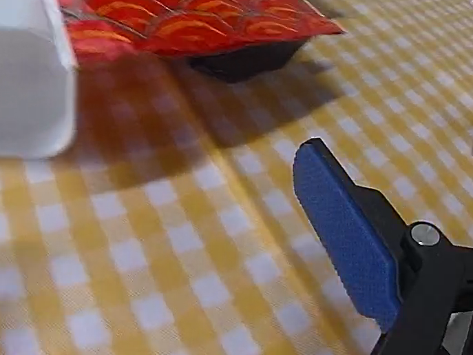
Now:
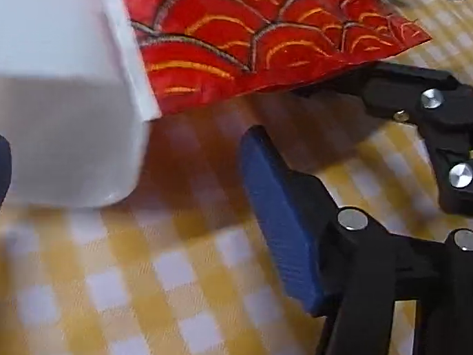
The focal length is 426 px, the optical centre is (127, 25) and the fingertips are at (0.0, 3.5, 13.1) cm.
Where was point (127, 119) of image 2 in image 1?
[63, 76]
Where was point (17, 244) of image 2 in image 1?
out of view
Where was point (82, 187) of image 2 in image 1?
[33, 135]
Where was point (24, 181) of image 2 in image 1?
out of view
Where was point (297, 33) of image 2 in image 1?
[196, 17]
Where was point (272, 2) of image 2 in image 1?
out of view
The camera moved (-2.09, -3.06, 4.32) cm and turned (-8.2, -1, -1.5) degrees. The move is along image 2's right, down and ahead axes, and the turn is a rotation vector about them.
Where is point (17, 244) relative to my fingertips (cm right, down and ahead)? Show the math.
Match in image 1: out of view, so can't triangulate
Depth ≈ 11.8 cm
Right of the camera ≈ -3.4 cm
Down from the camera ≈ 6.9 cm
From the fingertips = (right, down, depth) - fingertips = (-3.4, 6.9, 11.8) - (0.0, 3.5, 13.1) = (-3.4, 3.4, -1.3) cm
Between the fingers? no
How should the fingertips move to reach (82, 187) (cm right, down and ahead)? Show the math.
Match in image 1: (33, 135)
Lens distortion: small
Without the rotation = (33, 135) rotated by (8.2, 1, 1.5) degrees = (41, 69)
Parallax in y = 69 - 187 = -118 px
Pixels from centre = 69 - 25 = 44 px
Depth = (focal length · move down - pixels from centre · move ahead) / parallax = (426 · (-3.06) - 44 · 4.32) / (-118) = (-1303.56 - 190.08) / (-118) = -1493.64 / (-118) = 12.7 cm
Right of the camera ≈ -1.4 cm
Down from the camera ≈ 5.1 cm
From the fingertips = (right, down, depth) - fingertips = (-1.4, 5.1, 12.7) - (0.0, 3.5, 13.1) = (-1.4, 1.6, -0.4) cm
Between the fingers? maybe
